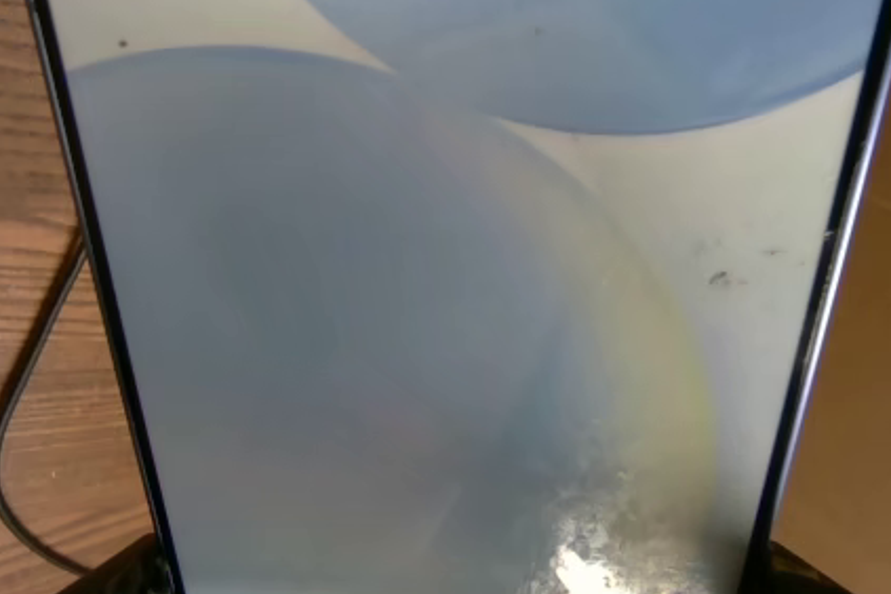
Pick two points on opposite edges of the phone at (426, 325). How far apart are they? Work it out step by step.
Real span: about 7.6 cm
Edge pixels: (108, 325), (822, 325)
Apparent span = 822 - 108 = 714 px
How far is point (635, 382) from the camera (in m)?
0.075
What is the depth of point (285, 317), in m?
0.074
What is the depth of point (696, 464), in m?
0.079
